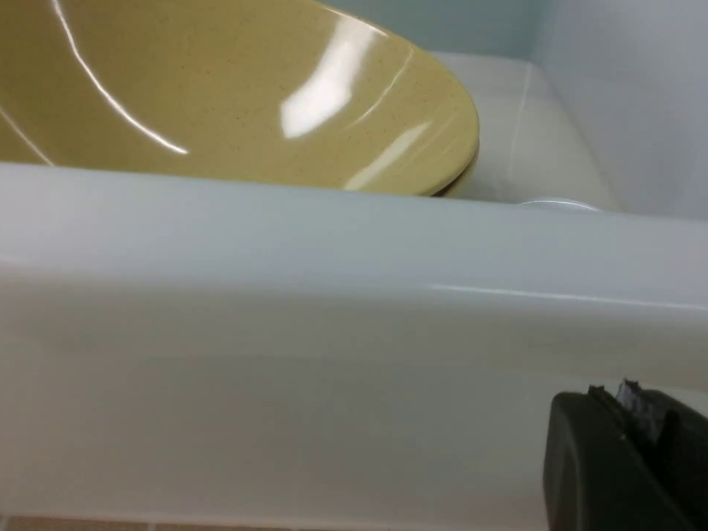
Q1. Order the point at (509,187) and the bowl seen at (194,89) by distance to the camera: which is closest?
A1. The bowl seen at (194,89)

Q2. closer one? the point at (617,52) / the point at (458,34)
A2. The point at (617,52)

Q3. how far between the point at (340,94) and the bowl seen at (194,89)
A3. 7.7 cm

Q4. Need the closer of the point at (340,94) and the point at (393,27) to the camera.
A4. The point at (340,94)

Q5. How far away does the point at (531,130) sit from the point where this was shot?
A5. 49.2 cm

